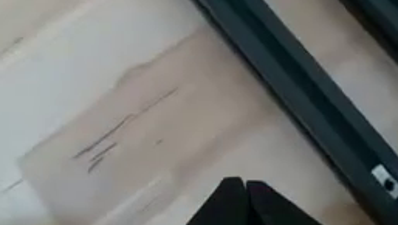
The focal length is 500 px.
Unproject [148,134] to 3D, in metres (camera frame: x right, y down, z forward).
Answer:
(-0.023, 0.010, 0.228)

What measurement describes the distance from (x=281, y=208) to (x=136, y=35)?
16.7 cm

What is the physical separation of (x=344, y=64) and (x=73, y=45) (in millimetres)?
127

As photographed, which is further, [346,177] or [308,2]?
[308,2]

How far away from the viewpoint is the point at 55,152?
228mm

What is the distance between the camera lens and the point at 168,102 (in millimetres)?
232

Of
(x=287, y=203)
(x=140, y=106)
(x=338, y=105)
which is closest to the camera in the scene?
(x=287, y=203)

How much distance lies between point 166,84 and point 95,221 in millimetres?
69

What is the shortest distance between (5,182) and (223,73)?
0.11 m

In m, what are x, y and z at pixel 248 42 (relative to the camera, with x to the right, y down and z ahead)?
(0.021, -0.030, 0.217)

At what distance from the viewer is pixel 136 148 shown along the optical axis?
22.7 cm

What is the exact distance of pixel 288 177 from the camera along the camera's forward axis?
22.1cm

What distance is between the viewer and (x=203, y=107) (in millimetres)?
230

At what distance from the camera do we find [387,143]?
20.5 cm

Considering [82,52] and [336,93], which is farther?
[82,52]

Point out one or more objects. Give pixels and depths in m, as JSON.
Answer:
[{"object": "black frame rail", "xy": [229, 18], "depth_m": 0.221}]

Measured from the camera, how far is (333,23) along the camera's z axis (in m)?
0.24

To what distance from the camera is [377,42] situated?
0.23 m
